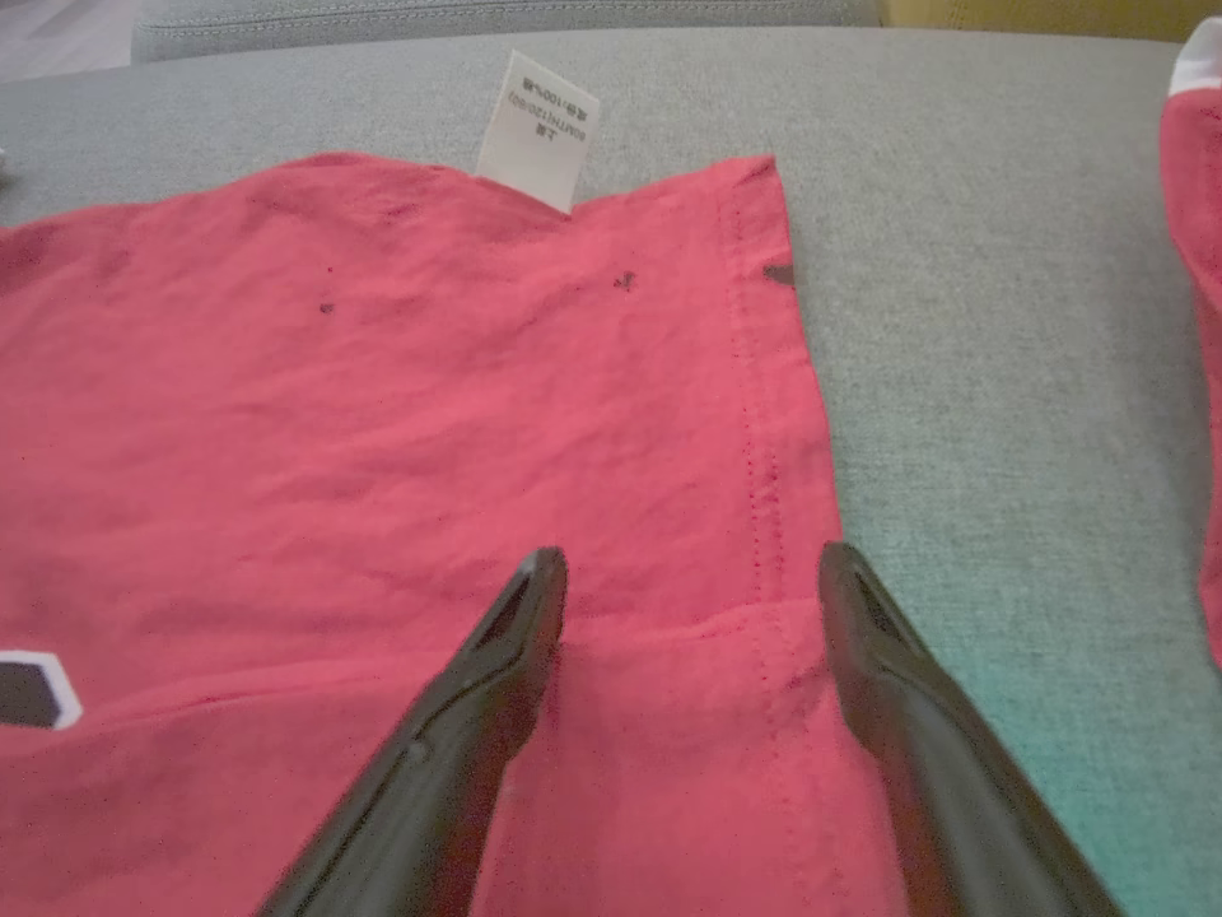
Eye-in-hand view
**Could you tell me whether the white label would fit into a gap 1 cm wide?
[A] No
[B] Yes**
[A] No

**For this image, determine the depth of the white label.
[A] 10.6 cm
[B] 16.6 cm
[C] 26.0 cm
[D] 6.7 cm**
[B] 16.6 cm

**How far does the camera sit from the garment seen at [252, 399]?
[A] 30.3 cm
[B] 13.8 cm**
[B] 13.8 cm

